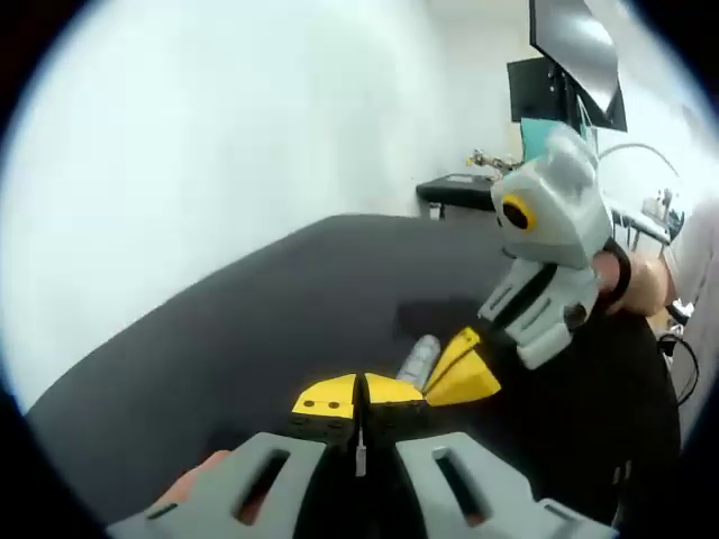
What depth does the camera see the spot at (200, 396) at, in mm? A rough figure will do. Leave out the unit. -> 145
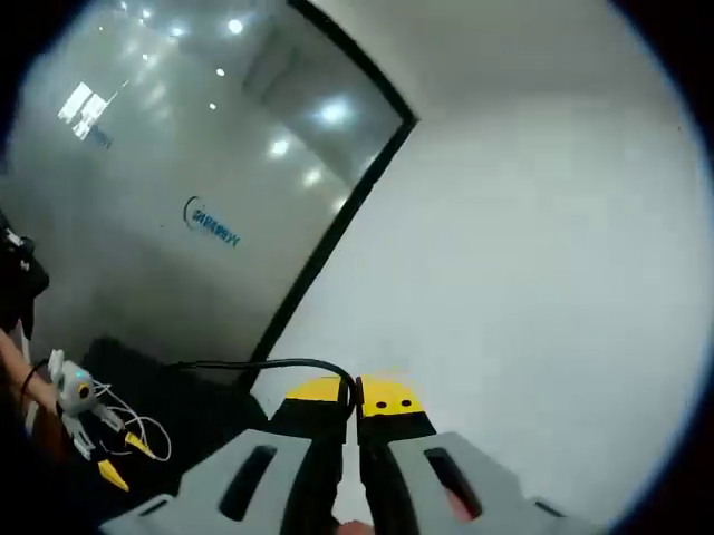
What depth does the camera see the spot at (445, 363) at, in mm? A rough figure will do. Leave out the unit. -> 486
